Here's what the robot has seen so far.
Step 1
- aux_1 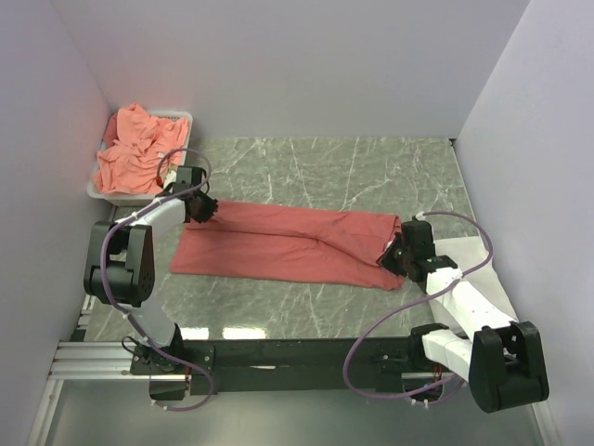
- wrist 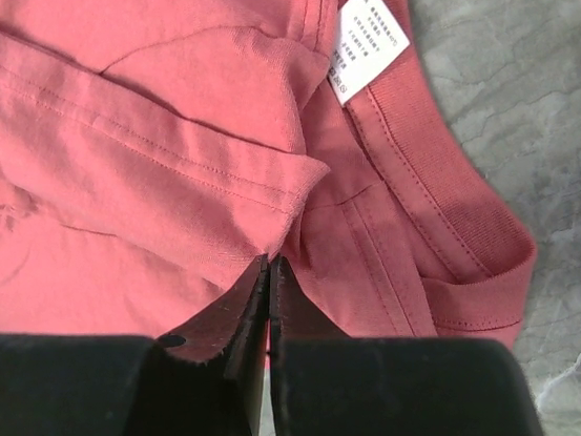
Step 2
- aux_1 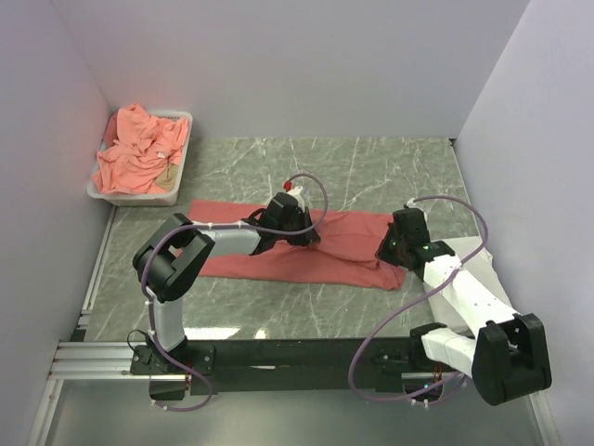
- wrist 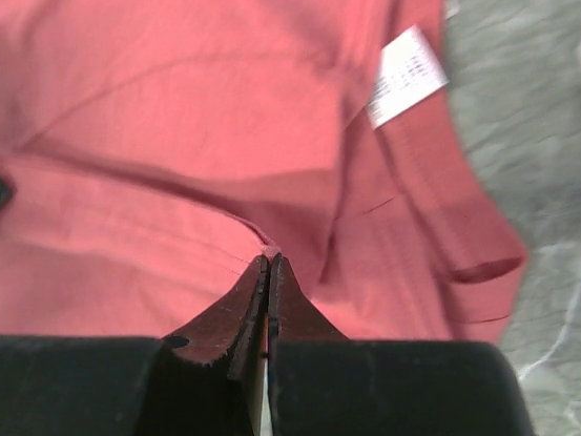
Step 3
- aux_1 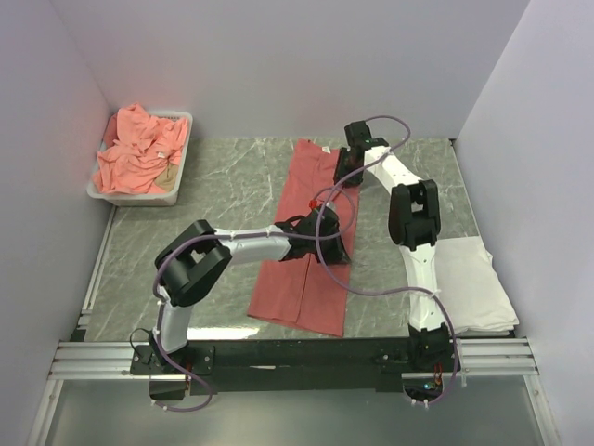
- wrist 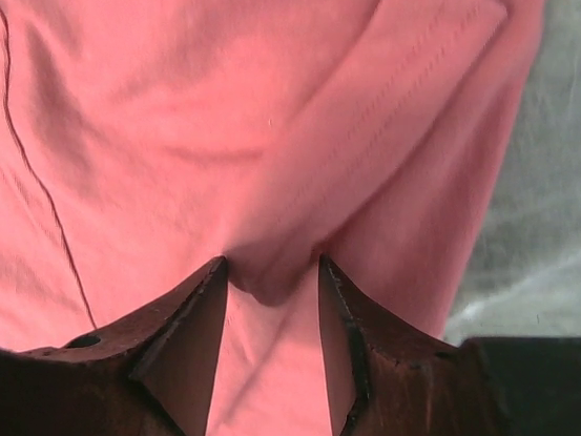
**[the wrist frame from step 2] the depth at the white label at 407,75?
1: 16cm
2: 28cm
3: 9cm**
1

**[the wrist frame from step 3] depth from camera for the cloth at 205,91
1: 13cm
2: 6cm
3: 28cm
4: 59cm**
1

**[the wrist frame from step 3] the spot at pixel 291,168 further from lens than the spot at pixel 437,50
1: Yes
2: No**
1

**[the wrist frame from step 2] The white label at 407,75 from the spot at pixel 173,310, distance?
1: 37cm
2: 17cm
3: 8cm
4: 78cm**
2

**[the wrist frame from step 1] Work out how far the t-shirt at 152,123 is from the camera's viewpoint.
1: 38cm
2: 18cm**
2

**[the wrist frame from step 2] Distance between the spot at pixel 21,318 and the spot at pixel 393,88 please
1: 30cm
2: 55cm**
1

